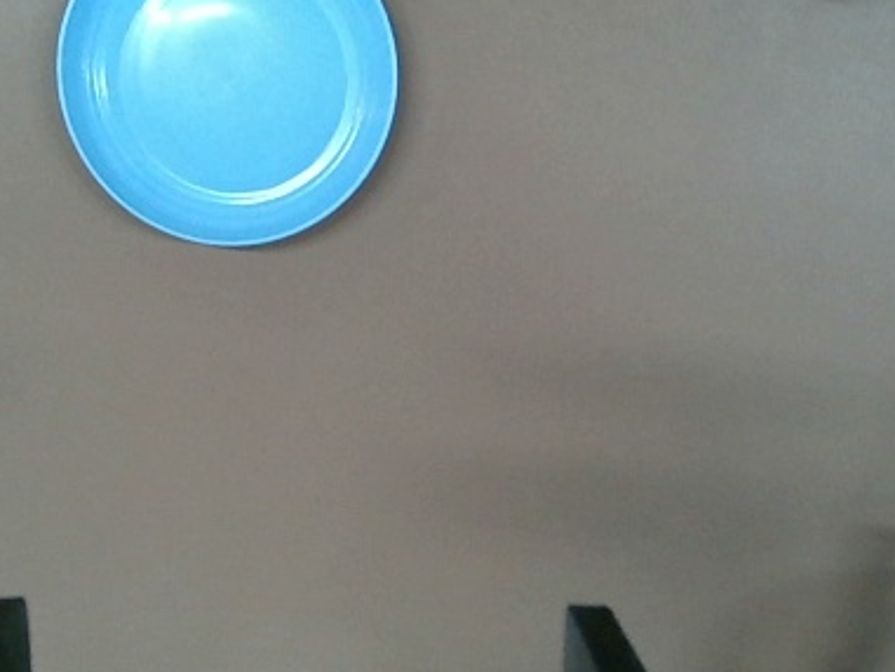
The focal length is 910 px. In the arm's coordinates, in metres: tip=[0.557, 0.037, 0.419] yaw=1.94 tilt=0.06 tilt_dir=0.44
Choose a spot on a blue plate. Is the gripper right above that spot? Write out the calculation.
Blue plate: pixel (226, 55)
Spot straight below the gripper: (339, 274)
Error right in the picture ≈ -0.066 m
Error up in the picture ≈ 0.135 m
Picture right, in the arm's axes = (cos(yaw), sin(yaw)) = (cos(1.94), sin(1.94)) = (-0.361, 0.933)
Picture up, in the arm's axes = (-sin(yaw), cos(yaw)) = (-0.933, -0.361)
Move = error right · picture right + error up · picture up = -0.066 · (-0.361, 0.933) + 0.135 · (-0.933, -0.361) = (-0.102, -0.110) m
New position = tip + move = (0.557, 0.037) + (-0.102, -0.110) = (0.455, -0.073) m
Length of the move = √((-0.102)² + (-0.110)²) = 0.150 m
Lined up (within 0.02 m)? 0.150 ≥ 0.02, so no
